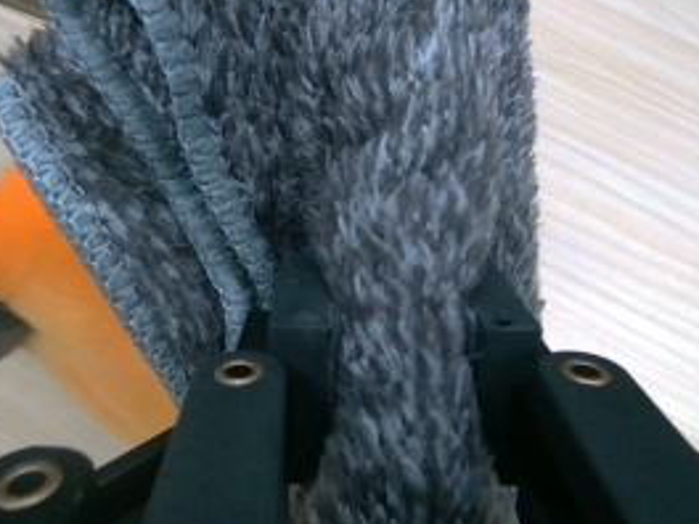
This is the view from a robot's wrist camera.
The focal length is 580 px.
**Question:** How far does the camera sit from pixel (483, 27)? Round it.
**Answer:** 8 cm

**Question:** Given pixel (115, 160) and pixel (1, 467), return the one closer to the camera.
**Answer:** pixel (1, 467)

**Question:** Depth-wise, the folded grey fluffy cloth at (353, 125) or pixel (631, 141): which comes first?
**Answer:** the folded grey fluffy cloth at (353, 125)

**Question:** How much more distant than pixel (313, 173) is pixel (668, 273)? Round it.
**Answer:** 16 cm

**Question:** I'd like the distance from the camera to pixel (467, 316). Round it.
**Answer:** 8 cm

**Question:** I'd like to know the distance between pixel (467, 316) and the folded grey fluffy cloth at (353, 125). Round it.
**Answer:** 3 cm

**Question:** How far do you reckon pixel (631, 141) is from pixel (1, 467)? Round it.
**Answer:** 28 cm

